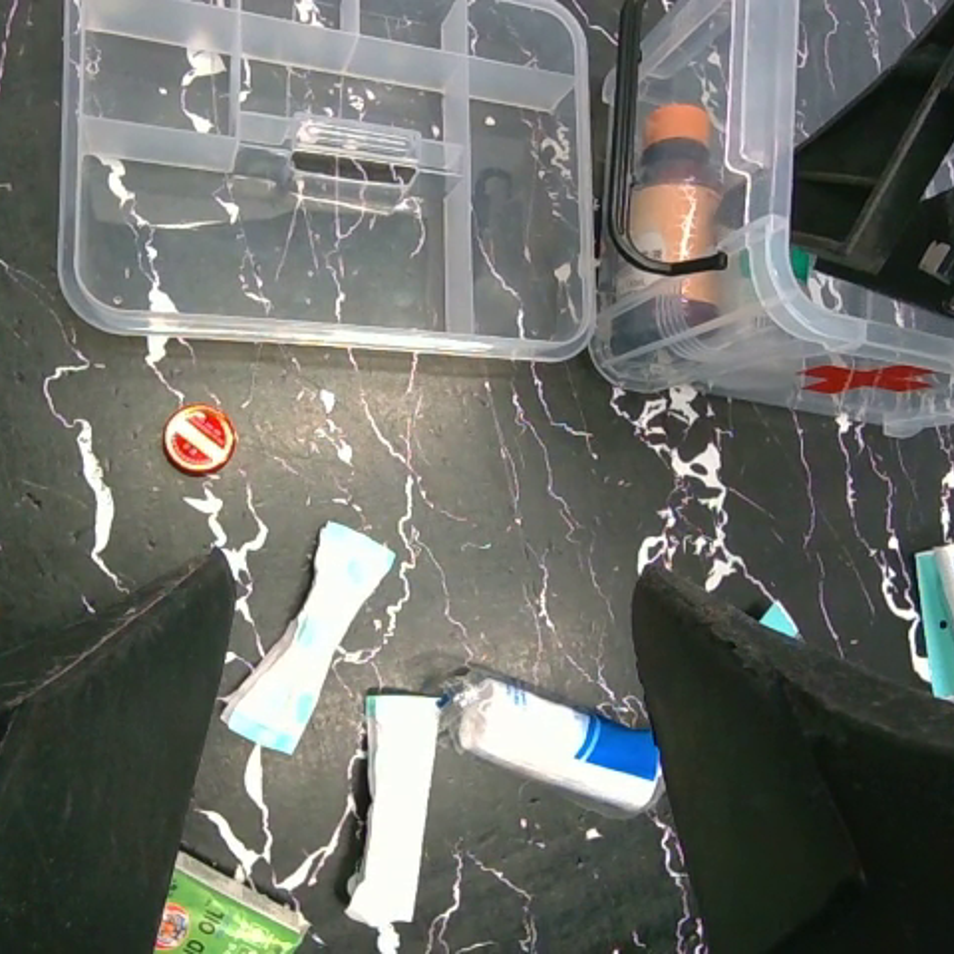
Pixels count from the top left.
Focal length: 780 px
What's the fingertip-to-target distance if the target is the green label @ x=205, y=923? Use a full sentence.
The gap between the jaw tips and the green label @ x=205, y=923 is about 19.2 cm.
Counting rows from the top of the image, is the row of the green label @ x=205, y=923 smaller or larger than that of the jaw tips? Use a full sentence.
The row number is larger for the green label @ x=205, y=923.
